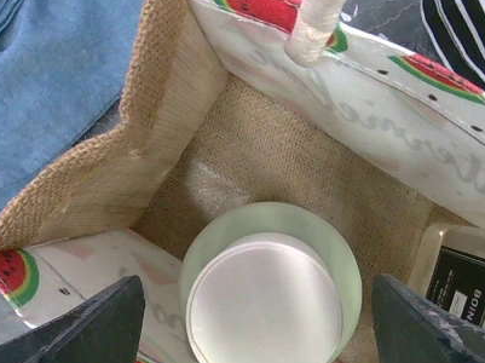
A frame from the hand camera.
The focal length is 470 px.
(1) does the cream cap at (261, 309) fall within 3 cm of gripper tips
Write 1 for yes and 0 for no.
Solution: 1
